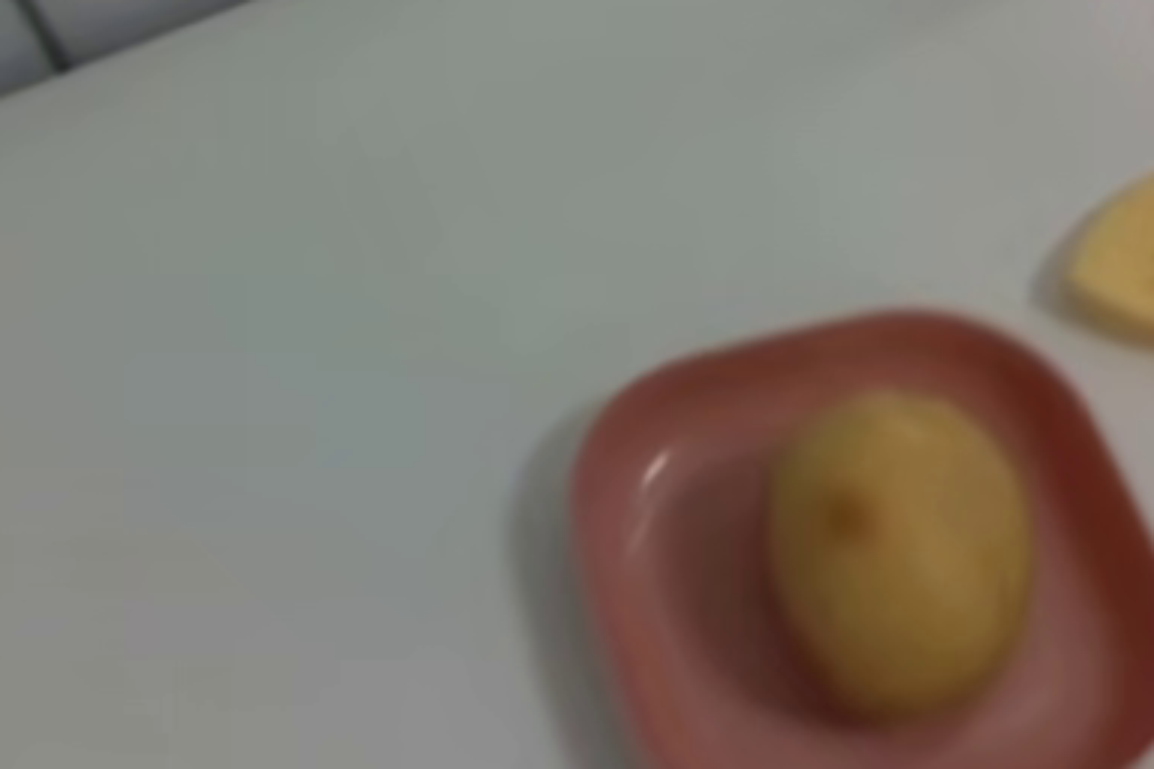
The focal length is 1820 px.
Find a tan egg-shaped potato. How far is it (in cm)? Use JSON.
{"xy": [902, 520], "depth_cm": 41.7}
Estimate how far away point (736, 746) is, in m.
0.44
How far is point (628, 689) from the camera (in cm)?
44.7
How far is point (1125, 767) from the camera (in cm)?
42.4
